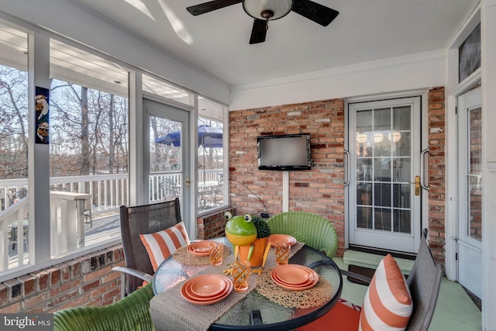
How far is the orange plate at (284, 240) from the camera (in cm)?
181.9
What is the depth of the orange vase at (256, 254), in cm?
137.7
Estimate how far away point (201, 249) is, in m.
1.685
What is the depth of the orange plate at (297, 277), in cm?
125.2
